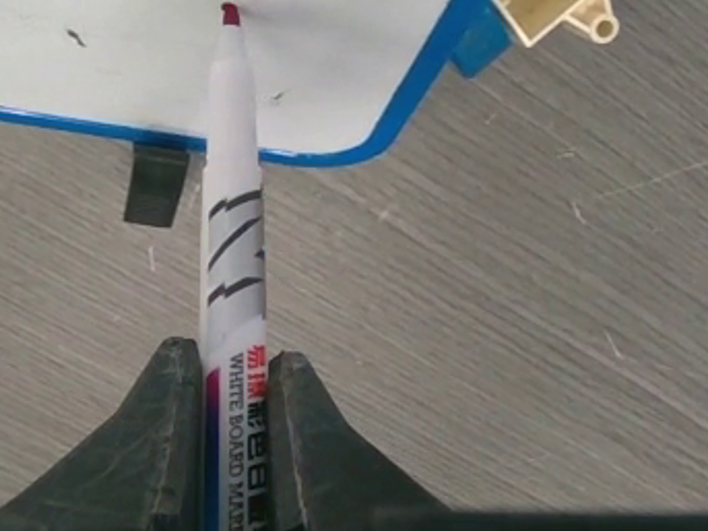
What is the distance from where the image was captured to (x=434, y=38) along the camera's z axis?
16.4 centimetres

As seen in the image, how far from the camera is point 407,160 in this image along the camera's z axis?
254 millimetres

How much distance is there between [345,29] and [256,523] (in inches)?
3.64

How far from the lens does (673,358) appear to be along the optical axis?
0.295 meters

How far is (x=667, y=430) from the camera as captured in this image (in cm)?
30.6

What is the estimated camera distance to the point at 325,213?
0.842 feet

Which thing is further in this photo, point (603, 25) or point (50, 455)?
point (50, 455)

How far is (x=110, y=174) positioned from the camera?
24.2 cm

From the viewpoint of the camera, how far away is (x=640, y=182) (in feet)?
0.881

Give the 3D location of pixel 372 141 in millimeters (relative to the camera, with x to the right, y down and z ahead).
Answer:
(4, -28, 205)

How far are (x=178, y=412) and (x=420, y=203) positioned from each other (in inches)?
6.33

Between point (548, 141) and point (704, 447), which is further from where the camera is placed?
point (704, 447)

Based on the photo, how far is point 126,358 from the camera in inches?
10.41

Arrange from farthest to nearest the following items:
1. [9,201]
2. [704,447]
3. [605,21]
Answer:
[704,447], [9,201], [605,21]

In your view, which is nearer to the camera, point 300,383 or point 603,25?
point 300,383

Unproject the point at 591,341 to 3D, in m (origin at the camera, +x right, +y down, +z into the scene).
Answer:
(0.073, 0.024, 0.288)

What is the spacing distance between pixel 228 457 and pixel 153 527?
0.037m

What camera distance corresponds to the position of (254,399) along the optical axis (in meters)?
0.119

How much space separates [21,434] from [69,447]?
0.015 meters

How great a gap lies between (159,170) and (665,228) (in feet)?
0.500

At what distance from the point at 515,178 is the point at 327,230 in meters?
0.056

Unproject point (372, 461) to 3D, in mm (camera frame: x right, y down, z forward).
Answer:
(2, 21, 96)

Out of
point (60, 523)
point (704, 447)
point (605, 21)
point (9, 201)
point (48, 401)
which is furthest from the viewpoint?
point (704, 447)
